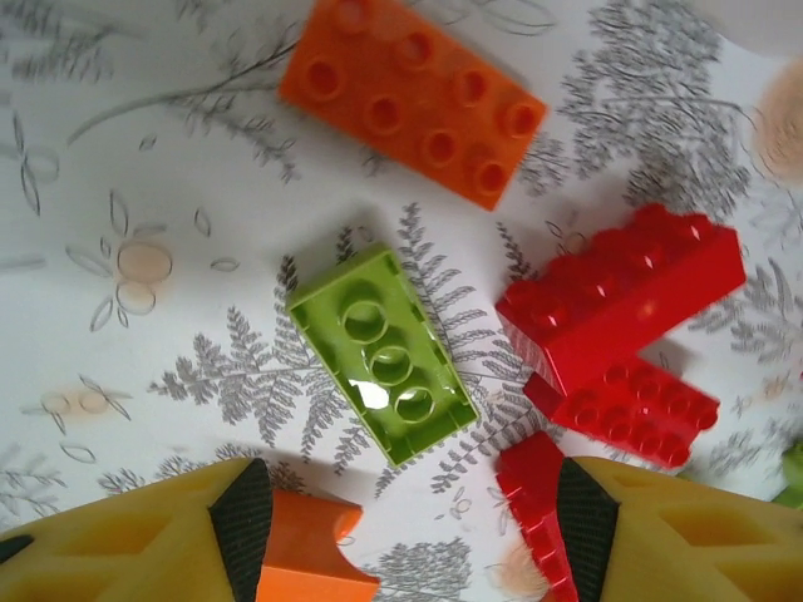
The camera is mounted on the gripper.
If only the left half of the picture were blacked out, would the red brick @ (533, 502) be mostly blacked out too?
no
Which way, right or left in the image, would the red brick @ (533, 502) be shoved if the upturned green brick @ (383, 354) were pushed straight into it?
right
